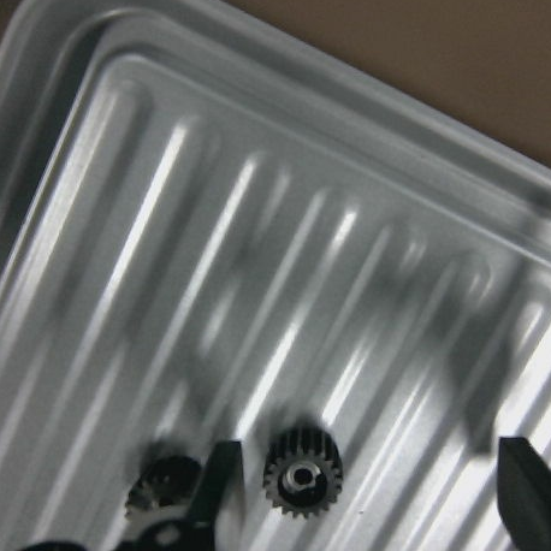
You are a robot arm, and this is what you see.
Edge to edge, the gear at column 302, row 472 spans 2.2 cm.
